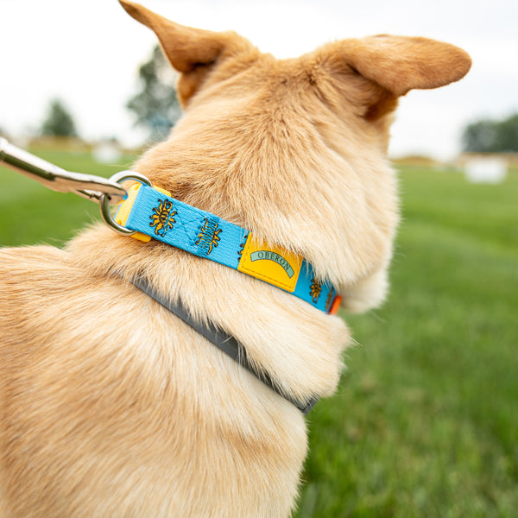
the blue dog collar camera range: 375 mm
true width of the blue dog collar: 23 mm
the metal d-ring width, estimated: 32 mm
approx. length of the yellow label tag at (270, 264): 35 mm
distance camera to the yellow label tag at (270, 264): 384 mm
